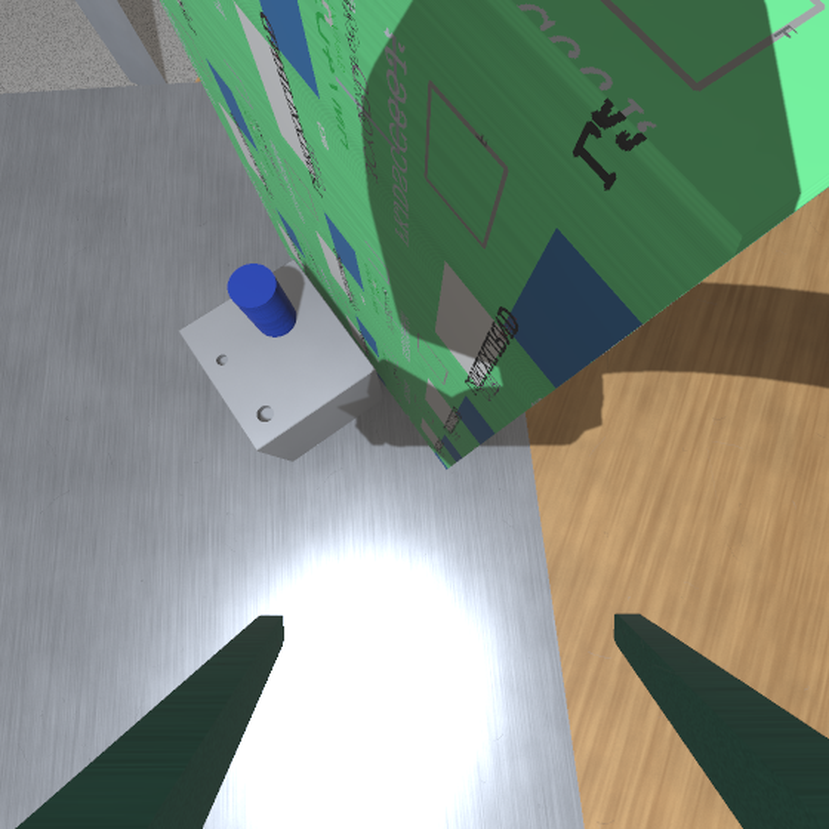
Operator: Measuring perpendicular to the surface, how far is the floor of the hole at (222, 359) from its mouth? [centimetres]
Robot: 0.4
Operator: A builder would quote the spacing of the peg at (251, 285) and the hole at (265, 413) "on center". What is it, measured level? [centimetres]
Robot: 5.3
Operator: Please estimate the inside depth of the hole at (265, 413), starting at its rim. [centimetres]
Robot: 0.5
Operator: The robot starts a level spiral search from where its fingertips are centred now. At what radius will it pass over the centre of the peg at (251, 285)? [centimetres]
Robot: 15.6
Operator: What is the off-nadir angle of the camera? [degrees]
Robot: 11
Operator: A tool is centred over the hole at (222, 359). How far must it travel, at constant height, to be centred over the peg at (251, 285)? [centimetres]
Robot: 3.6
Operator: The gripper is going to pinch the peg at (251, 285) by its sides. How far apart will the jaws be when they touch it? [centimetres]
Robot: 2.2
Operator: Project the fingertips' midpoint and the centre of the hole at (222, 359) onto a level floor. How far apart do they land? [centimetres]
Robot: 15.4
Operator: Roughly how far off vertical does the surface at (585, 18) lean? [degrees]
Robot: 90
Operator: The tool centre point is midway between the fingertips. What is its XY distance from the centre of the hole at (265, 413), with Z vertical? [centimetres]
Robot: 11.6
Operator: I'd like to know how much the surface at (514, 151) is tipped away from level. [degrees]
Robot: 90
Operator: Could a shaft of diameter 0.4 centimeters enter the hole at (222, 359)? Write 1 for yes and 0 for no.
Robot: 1
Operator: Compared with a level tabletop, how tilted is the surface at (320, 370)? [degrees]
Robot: 0
